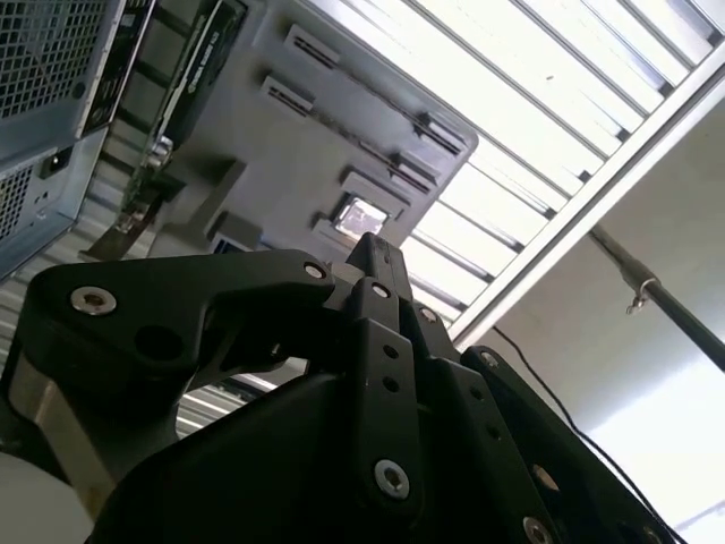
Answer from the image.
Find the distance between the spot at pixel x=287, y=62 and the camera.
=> 30.9cm
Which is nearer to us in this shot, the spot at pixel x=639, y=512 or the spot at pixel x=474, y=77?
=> The spot at pixel x=639, y=512
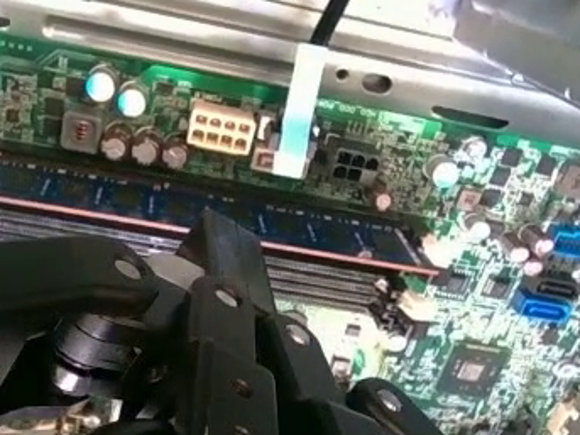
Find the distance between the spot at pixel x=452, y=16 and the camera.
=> 21.6cm
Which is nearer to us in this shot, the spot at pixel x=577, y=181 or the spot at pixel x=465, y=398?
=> The spot at pixel x=577, y=181
